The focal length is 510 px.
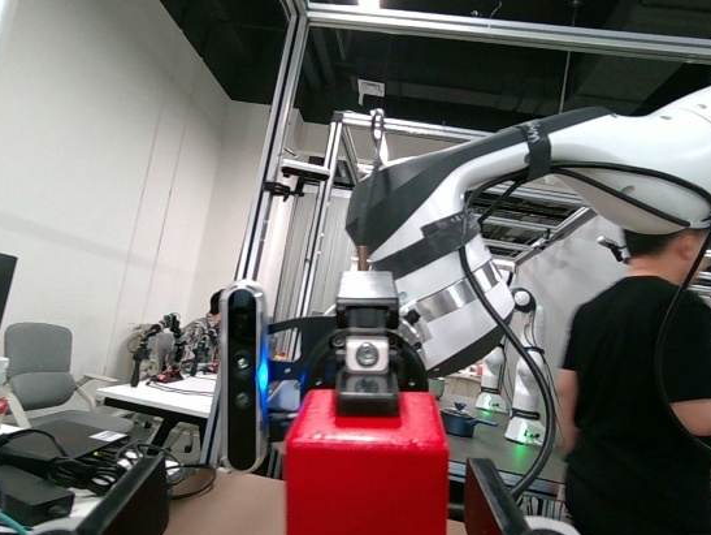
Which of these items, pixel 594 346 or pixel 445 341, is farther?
pixel 594 346

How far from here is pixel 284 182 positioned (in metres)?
1.280

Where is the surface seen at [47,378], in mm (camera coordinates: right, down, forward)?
(-1659, 596, 2663)

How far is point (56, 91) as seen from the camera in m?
3.049

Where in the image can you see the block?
[365,492]

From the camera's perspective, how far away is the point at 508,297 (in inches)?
15.42

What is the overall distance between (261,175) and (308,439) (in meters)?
1.163

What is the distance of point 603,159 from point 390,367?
0.359 meters

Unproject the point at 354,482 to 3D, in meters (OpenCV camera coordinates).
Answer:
(0.000, 0.064, 0.148)

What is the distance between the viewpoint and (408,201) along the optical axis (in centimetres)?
39.2

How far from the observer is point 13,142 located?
277.6 centimetres

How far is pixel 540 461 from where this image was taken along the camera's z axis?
0.451m

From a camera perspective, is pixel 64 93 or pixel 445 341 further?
pixel 64 93

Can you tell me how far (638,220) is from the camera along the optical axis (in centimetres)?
46.9

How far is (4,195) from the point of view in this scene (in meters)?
2.747

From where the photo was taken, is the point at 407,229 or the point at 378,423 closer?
the point at 378,423

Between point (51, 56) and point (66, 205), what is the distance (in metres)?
0.888

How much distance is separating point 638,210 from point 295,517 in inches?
16.97
